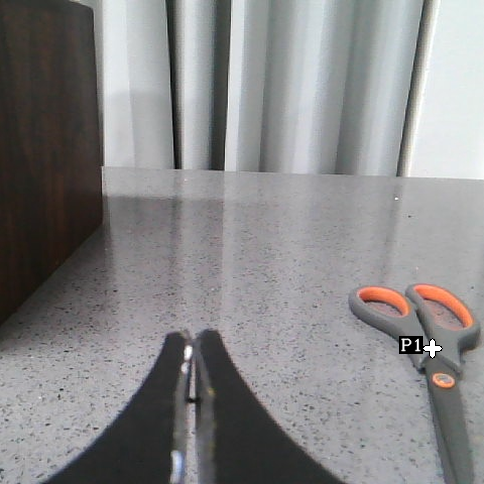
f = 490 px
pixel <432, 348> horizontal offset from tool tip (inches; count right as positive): 5.6
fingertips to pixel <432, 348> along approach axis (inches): 6.1
